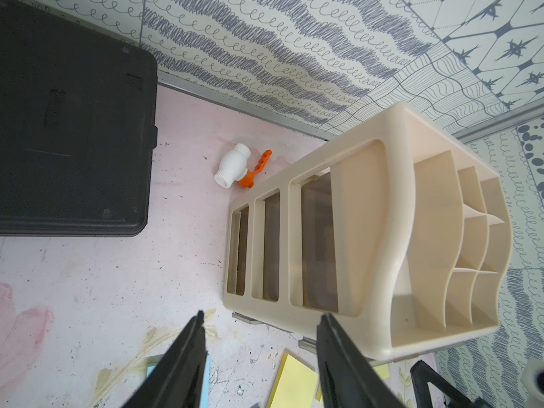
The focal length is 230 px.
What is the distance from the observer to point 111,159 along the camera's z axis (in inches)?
9.64

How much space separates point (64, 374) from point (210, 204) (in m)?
0.245

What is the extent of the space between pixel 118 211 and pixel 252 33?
0.973ft

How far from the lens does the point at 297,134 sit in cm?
52.1

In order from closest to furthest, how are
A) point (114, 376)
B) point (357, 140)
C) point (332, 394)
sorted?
point (332, 394) < point (357, 140) < point (114, 376)

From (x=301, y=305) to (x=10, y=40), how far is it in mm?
378

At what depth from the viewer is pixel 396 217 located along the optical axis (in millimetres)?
147

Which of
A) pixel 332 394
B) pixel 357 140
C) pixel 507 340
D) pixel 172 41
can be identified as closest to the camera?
pixel 332 394

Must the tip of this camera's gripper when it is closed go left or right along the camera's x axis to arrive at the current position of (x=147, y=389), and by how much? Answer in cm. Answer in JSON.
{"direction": "left", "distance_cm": 2.9}

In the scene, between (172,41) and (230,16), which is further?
(172,41)

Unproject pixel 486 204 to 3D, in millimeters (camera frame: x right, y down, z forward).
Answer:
(242, 1, 270)

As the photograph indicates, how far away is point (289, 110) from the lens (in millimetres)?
513

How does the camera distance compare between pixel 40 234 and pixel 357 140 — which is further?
pixel 40 234

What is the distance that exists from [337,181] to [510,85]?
57.8cm

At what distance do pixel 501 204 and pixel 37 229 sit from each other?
47.9 centimetres

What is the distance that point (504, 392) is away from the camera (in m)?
0.582

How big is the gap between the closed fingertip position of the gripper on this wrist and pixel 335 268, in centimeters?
11.2

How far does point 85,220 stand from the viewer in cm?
22.2

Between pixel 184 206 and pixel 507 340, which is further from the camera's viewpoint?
pixel 507 340

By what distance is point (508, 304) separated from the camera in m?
0.587

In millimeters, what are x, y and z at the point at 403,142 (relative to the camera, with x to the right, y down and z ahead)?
(87, -39, 156)

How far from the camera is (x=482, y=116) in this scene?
1.982 ft

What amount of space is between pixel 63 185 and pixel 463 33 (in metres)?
0.577

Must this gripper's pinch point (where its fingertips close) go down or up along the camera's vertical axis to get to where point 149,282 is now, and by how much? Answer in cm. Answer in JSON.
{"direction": "down", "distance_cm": 4.9}

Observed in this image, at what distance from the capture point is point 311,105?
0.501 metres

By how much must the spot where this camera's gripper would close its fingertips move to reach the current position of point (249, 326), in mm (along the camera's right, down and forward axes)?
(-32, 131, 266)

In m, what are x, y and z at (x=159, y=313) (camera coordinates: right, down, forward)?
(-0.148, 0.134, 0.296)
